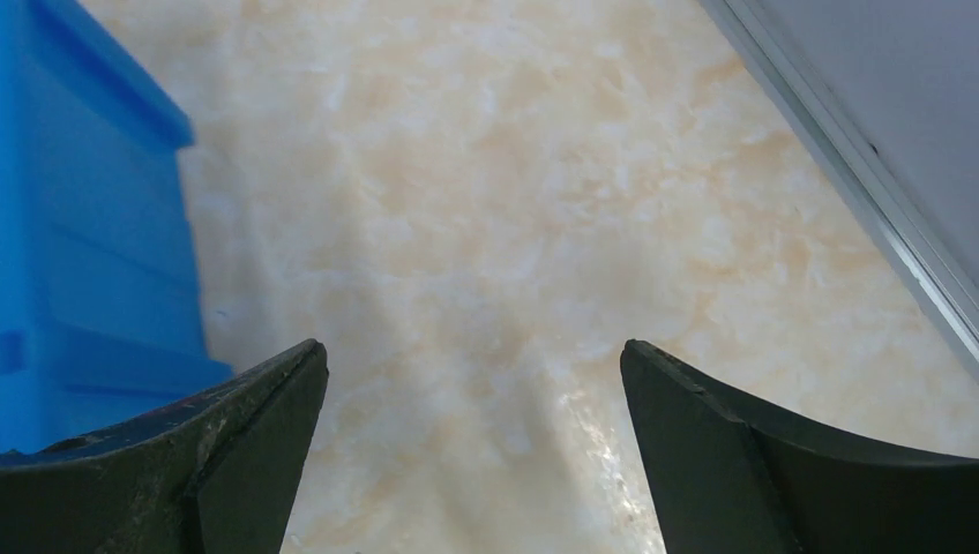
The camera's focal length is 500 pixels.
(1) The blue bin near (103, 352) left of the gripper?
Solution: yes
